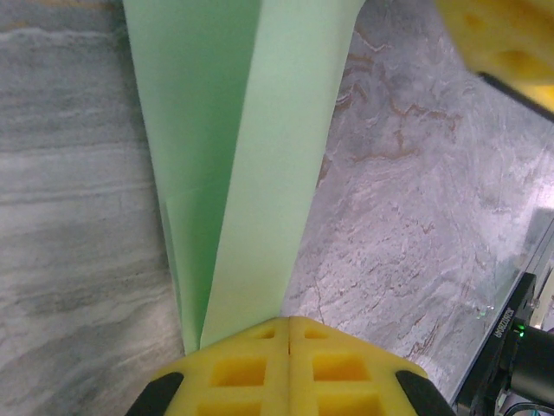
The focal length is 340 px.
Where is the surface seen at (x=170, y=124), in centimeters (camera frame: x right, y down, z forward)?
(-2.0, -1.5, 6.1)

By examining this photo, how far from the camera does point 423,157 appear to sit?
0.465ft

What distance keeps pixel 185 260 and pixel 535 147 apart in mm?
344

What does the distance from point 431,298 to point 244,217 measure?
0.461ft

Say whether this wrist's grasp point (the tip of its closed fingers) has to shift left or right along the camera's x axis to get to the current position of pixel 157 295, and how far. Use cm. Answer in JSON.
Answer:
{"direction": "left", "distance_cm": 2.6}

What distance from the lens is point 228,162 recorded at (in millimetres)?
69

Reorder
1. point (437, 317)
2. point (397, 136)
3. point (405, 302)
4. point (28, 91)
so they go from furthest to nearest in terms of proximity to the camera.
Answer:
point (437, 317) → point (405, 302) → point (397, 136) → point (28, 91)

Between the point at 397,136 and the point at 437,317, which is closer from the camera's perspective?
the point at 397,136

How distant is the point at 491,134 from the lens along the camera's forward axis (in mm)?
202

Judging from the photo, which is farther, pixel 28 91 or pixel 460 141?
pixel 460 141

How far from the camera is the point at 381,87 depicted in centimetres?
11.1

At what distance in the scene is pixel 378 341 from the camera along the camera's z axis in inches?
5.55

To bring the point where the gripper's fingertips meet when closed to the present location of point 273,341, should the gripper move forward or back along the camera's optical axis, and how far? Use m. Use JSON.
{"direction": "back", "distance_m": 0.017}

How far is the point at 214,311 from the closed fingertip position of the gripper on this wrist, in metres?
0.027

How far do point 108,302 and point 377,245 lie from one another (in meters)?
0.094

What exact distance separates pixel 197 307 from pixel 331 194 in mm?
51

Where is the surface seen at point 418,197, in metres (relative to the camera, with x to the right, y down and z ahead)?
(0.059, -0.005, 0.145)

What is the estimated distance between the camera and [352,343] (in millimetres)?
74

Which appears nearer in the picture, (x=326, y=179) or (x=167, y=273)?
(x=167, y=273)

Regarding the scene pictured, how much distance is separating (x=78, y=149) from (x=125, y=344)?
0.121ft

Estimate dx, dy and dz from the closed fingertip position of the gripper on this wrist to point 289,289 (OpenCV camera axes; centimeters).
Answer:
(0.1, -1.2, 0.3)

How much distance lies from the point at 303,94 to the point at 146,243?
47mm

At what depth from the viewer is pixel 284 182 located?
8.1 cm

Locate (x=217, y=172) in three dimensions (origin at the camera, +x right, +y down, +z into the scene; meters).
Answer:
(-0.013, -0.007, 0.068)

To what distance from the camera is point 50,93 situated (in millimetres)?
50

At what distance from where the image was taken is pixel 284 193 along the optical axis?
3.21 inches

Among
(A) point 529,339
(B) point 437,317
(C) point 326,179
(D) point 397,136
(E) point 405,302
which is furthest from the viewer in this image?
(A) point 529,339
